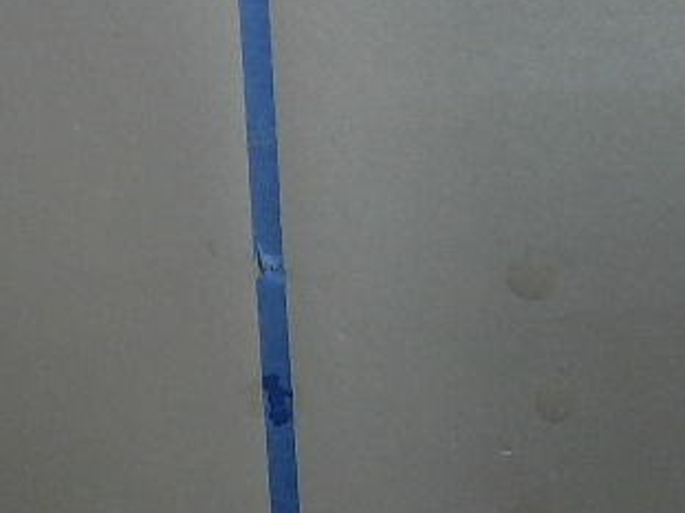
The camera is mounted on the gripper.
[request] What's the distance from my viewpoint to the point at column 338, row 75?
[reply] I'd estimate 340 mm.
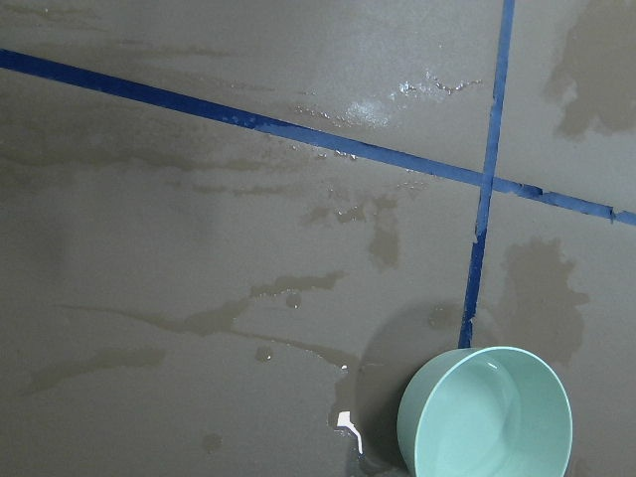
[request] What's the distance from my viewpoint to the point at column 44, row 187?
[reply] I'd estimate 249 mm.
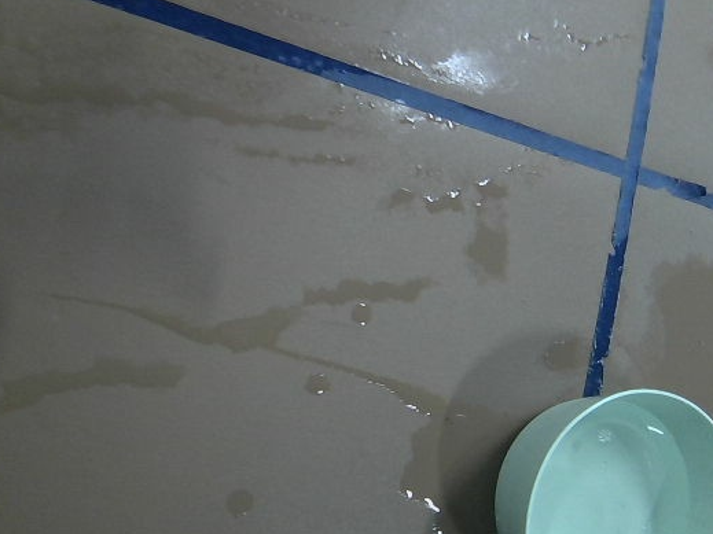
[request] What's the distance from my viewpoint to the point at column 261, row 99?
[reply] I'd estimate 280 mm.
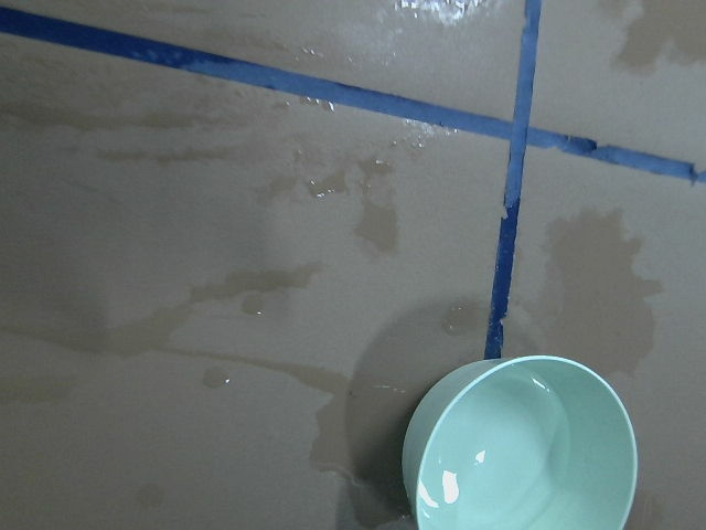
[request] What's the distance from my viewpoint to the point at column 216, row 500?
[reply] I'd estimate 238 mm.
